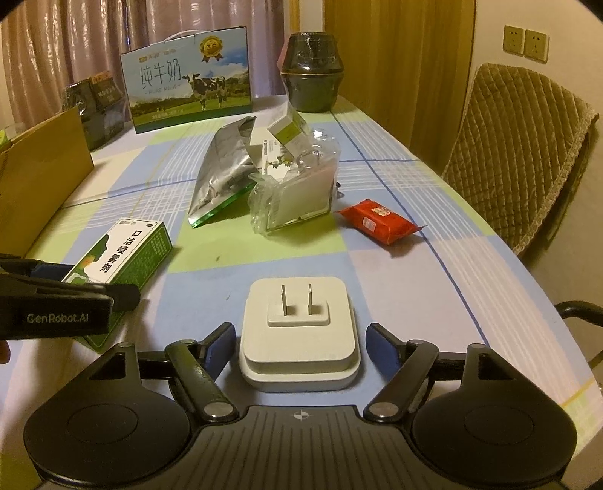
Ranking point x=66, y=205 and point x=177, y=273 by depth, the farther comes out as point x=66, y=205.
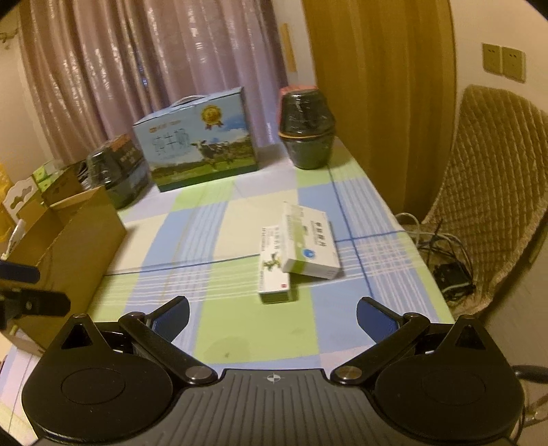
Ranking point x=302, y=23 and point x=258, y=93 by depth, the farther comes out as point x=258, y=93.
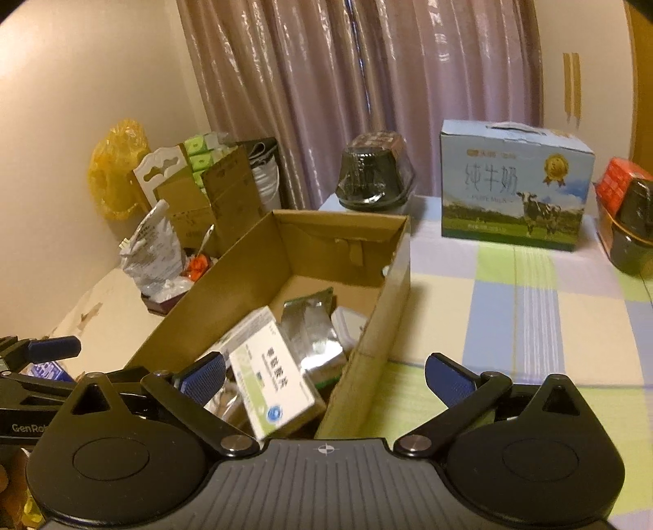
Ranking point x=524, y=98 and point x=337, y=284 by depth, the farther comes out as point x=524, y=98.
